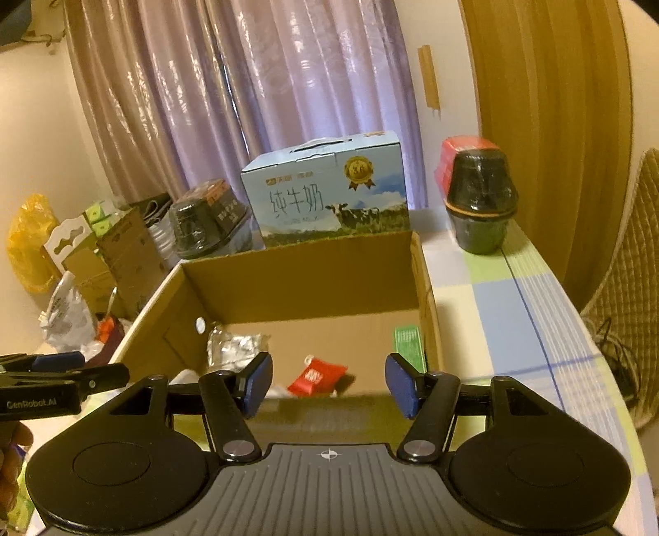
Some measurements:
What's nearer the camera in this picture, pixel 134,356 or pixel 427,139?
pixel 134,356
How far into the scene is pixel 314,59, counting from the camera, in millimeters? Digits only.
1116
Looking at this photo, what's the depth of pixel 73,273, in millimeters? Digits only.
986
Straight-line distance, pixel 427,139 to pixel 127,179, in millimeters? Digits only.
1748
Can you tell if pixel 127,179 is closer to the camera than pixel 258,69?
no
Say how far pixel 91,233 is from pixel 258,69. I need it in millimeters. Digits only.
1147
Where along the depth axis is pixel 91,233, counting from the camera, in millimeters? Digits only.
1220
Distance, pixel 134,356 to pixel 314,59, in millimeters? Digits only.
1371
